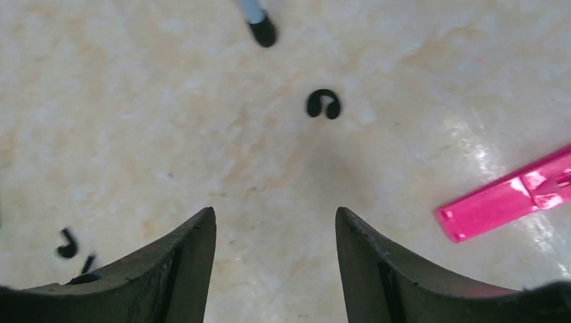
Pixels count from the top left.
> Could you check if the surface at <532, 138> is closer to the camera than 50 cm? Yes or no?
yes
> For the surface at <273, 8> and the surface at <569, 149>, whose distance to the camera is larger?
surface at <273, 8>
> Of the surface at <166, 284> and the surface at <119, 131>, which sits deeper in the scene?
surface at <119, 131>
